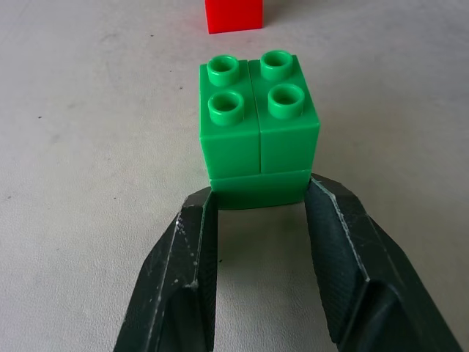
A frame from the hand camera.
Question: Sweeping upward from the bottom border of the picture, would the green cube seen at (230, 133) be reached before the red cube seen at (227, 15)?
Answer: yes

Question: If the picture were mirrored top-to-bottom, would the green cube seen at (230, 133) then sit nearer the bottom edge than the red cube seen at (227, 15)?
Answer: no

Question: Would the green cube seen at (230, 133) need a longer hook than the red cube seen at (227, 15) to pull it in to the camera?
Answer: no

